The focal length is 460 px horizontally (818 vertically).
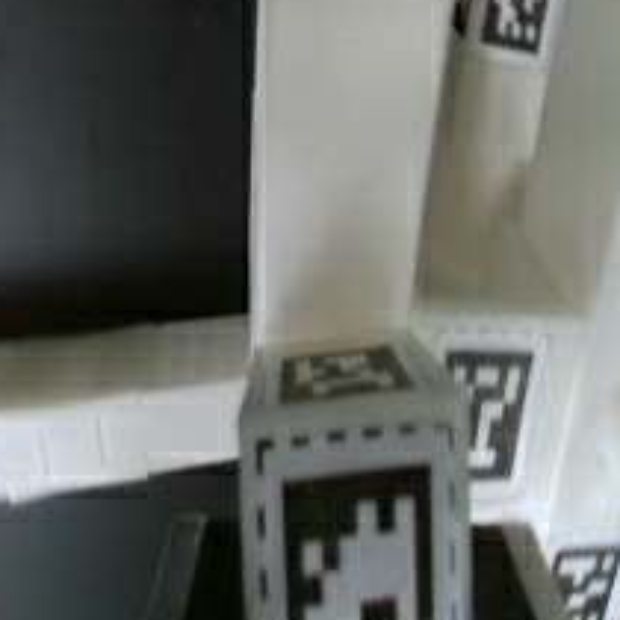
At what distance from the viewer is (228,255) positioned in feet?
0.62

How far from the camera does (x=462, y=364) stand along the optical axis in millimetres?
103

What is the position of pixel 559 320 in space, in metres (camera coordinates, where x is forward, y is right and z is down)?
(0.102, 0.055, 0.001)

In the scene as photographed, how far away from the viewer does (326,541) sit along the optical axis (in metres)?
0.06

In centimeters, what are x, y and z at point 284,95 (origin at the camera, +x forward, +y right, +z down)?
(7.8, -0.4, -2.0)

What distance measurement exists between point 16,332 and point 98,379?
0.141 feet

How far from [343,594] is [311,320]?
1.33 inches

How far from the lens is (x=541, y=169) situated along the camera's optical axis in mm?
117

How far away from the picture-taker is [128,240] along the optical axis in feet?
0.60

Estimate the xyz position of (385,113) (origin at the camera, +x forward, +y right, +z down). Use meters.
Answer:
(0.081, 0.013, -0.019)

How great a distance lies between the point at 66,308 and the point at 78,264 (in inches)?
0.48

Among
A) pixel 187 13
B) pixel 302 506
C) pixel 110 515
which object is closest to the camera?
pixel 302 506

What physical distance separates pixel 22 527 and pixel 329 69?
20.2cm

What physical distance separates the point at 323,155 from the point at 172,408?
10.9cm

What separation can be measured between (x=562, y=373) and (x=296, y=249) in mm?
63

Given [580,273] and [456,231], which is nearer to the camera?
[580,273]

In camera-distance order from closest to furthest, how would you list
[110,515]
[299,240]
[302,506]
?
[302,506], [299,240], [110,515]

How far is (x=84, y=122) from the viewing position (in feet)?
0.56

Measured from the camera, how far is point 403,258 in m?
0.09

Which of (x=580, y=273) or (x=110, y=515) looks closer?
(x=580, y=273)

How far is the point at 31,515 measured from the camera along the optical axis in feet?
0.69

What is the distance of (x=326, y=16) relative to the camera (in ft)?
0.25

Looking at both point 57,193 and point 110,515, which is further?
point 110,515
